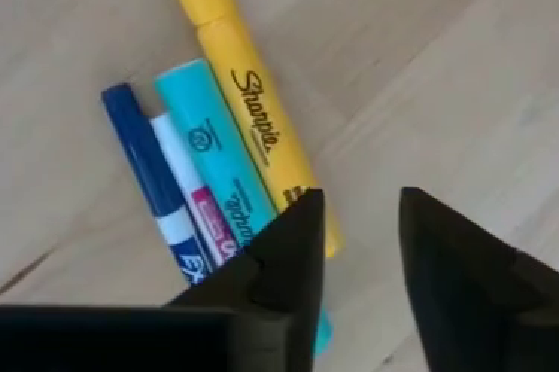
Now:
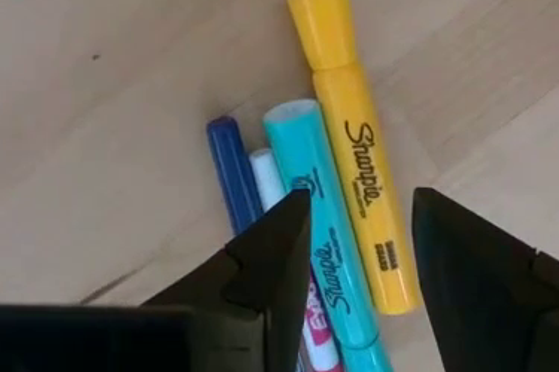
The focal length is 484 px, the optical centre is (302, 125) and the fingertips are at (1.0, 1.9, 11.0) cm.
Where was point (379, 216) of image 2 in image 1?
[282, 162]
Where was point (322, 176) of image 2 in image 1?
[217, 126]
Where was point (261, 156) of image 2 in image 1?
[159, 117]
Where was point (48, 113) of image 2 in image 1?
out of view
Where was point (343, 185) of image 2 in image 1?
[243, 135]
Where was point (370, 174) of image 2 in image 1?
[264, 121]
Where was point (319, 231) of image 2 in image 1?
[225, 182]
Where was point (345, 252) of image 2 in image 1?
[255, 202]
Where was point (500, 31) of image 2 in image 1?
out of view
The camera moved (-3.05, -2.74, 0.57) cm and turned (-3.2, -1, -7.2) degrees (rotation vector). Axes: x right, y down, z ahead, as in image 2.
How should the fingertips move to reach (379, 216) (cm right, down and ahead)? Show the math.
Match in image 1: (282, 162)
Lens distortion: small
With the camera's turn undone = (282, 162) rotated by (3.2, 1, 7.2) degrees = (288, 133)
Shift in x = 288 - 379 = -91 px
Pixels from centre = 288 - 302 = -14 px
Depth = (focal length * move right - pixels from centre * move ahead) / shift = (484 * (-3.05) - (-14) * 0.57) / (-91) = (-1476.2 - (-7.98)) / (-91) = -1468.22 / (-91) = 16.1 cm
Right of the camera = (x - centre x) * depth / focal length = (379 - 302) * 16.1 / 484 = 2.6 cm
Down from the camera = (y - centre y) * depth / focal length = (216 - 125) * 16.1 / 484 = 3.0 cm
From the fingertips = (right, down, depth) - fingertips = (2.6, 3.0, 16.1) - (1.0, 1.9, 11.0) = (1.6, 1.1, 5.1) cm
If I closed now, would that point be between the fingertips? no
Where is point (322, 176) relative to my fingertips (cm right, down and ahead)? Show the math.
Match in image 1: (217, 126)
Lens distortion: small
With the camera's turn undone = (217, 126) rotated by (3.2, 1, 7.2) degrees = (228, 89)
Shift in x = 228 - 322 = -94 px
Pixels from centre = 228 - 302 = -74 px
Depth = (focal length * move right - pixels from centre * move ahead) / shift = (484 * (-3.05) - (-74) * 0.57) / (-94) = (-1476.2 - (-42.18)) / (-94) = -1434.02 / (-94) = 15.3 cm
Right of the camera = (x - centre x) * depth / focal length = (322 - 302) * 15.3 / 484 = 0.6 cm
Down from the camera = (y - centre y) * depth / focal length = (176 - 125) * 15.3 / 484 = 1.6 cm
From the fingertips = (right, down, depth) - fingertips = (0.6, 1.6, 15.3) - (1.0, 1.9, 11.0) = (-0.4, -0.3, 4.3) cm
If I closed now, would that point be between the fingertips? no
